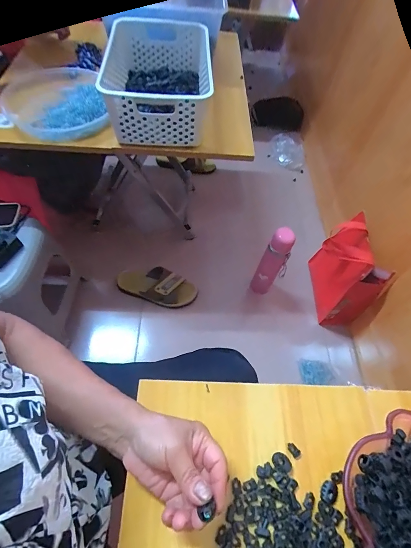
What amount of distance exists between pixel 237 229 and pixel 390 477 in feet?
3.862

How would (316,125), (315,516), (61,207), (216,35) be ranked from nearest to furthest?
(315,516), (216,35), (61,207), (316,125)

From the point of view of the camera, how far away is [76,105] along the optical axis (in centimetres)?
60.1

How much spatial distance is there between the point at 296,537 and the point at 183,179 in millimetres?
1140

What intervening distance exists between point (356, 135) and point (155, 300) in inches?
33.13

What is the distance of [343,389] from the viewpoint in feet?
1.264

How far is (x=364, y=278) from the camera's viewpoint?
30.48 inches

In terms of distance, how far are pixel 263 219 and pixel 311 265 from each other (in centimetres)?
44.6

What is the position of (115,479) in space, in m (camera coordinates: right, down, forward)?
(-0.108, 0.247, 0.354)

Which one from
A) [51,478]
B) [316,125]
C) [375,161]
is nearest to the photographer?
[51,478]

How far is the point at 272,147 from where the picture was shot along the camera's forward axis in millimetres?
1307

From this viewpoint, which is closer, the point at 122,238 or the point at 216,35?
the point at 216,35

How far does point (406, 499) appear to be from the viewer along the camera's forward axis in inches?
11.75

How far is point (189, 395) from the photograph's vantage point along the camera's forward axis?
36.7 cm

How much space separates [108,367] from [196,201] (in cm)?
90.4

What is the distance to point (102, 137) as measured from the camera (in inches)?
23.07

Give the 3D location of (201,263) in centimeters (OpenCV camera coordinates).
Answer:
(-1.9, -5.1, 142.7)

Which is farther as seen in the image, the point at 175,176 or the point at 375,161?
the point at 175,176

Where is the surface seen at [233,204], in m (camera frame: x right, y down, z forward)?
(0.130, -0.327, 1.386)

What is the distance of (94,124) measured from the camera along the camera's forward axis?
584mm

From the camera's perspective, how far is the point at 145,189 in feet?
3.306

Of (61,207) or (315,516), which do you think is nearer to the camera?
(315,516)

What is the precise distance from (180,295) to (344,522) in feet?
2.364
